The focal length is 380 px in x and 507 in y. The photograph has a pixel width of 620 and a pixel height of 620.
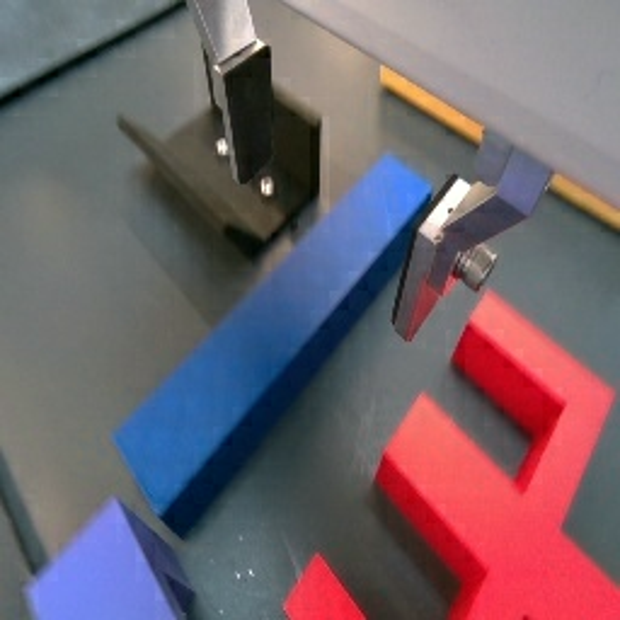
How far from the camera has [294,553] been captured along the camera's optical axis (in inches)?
6.99

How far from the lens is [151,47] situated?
1.256 feet

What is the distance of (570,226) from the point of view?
0.872 feet

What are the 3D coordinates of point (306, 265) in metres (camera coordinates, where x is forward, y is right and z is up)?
(0.207, 0.002, 0.018)

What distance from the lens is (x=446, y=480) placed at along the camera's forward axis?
0.162 m

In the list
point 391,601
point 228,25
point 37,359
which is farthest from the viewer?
point 37,359

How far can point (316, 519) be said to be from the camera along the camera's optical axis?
0.184 meters

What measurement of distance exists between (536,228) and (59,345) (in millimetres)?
322

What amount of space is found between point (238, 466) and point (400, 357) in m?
0.103

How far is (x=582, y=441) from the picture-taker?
0.168 metres

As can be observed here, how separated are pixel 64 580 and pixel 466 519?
14.6cm

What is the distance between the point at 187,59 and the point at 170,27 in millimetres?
56

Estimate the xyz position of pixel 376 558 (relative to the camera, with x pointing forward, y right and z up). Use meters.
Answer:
(0.176, 0.034, -0.088)

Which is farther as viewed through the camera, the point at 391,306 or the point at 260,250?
the point at 260,250

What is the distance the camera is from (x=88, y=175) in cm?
29.8

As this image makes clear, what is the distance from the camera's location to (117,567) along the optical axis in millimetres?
116

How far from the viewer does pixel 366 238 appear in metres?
0.214

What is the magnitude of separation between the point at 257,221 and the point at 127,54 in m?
0.236

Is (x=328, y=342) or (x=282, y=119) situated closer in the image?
(x=328, y=342)

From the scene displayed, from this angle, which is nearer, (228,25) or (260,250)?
(228,25)

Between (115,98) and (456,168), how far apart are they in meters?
0.304

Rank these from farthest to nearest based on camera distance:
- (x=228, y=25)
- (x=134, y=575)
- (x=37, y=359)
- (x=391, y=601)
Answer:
(x=37, y=359)
(x=391, y=601)
(x=228, y=25)
(x=134, y=575)

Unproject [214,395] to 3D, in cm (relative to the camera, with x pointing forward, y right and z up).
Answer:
(17.4, -4.1, -3.0)
